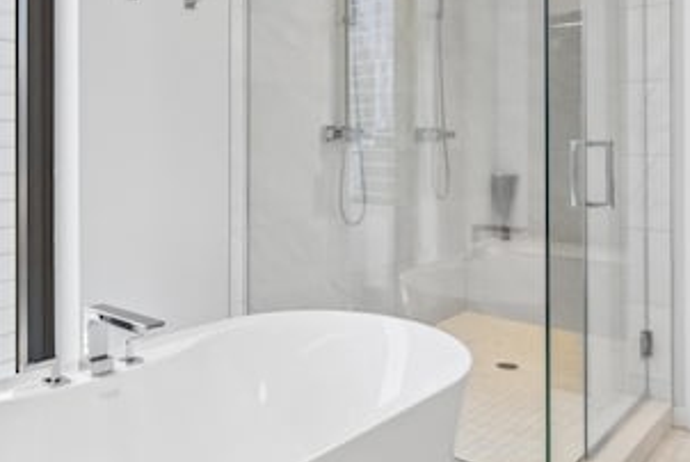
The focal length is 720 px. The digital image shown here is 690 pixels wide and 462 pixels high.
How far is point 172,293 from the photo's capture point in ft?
8.29

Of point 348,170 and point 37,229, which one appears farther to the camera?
point 348,170

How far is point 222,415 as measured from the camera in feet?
6.84

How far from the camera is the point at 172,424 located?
6.45 ft

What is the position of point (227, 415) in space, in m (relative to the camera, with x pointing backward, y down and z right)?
(-2.09, 0.52, -0.34)

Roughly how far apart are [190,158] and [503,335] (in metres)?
1.24

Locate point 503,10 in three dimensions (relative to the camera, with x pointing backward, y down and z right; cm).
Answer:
(-231, -72, 51)

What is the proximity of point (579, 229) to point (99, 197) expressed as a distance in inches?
59.5

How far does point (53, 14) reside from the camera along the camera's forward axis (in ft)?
7.11

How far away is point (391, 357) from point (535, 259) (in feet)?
1.77

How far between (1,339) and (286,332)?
903 millimetres

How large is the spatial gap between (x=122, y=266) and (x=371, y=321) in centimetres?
83

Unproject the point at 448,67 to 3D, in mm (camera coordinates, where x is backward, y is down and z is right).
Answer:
(-2518, -582, 363)

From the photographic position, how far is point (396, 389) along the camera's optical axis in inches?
83.0

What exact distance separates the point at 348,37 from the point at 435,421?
151cm

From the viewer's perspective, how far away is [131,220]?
2354 millimetres

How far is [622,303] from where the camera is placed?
8.86 ft

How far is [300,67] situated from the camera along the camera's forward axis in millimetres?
2697

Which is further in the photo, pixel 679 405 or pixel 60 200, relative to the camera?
pixel 679 405

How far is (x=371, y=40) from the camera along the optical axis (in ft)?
8.58

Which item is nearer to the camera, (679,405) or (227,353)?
(227,353)
